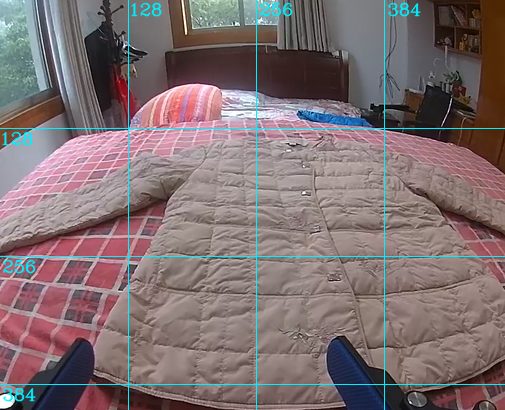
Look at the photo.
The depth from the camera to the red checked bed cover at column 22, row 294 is 25.8 centimeters.
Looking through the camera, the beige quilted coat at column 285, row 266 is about 29.9 centimeters away.
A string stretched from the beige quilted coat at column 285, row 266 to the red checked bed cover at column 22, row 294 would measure 31.9 centimeters.
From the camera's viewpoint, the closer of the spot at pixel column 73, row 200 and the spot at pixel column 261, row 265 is the spot at pixel column 261, row 265.
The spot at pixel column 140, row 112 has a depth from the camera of 155.0 centimeters.
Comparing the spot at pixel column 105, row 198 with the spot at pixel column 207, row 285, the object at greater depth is the spot at pixel column 105, row 198.
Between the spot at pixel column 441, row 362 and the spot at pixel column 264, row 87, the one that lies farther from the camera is the spot at pixel column 264, row 87.
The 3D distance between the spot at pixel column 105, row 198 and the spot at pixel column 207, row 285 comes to 27.3 centimeters.
